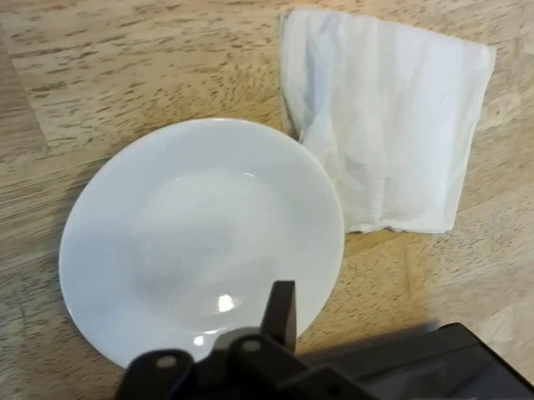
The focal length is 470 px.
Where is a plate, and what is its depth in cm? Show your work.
Location: (204, 218)
Opposite edges: (59, 274), (338, 202)
Apparent size = √((338 − 59)² + (274 − 202)²) = 288 px
True size ≈ 16.6 cm
Depth = focal length × true size ÷ apparent size = 470 × 16.6 ÷ 288 = 27.1 cm
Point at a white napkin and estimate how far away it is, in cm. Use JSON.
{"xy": [385, 79], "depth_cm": 31.0}
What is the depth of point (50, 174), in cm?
24.6
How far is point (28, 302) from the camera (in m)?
0.261
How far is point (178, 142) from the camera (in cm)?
25.7
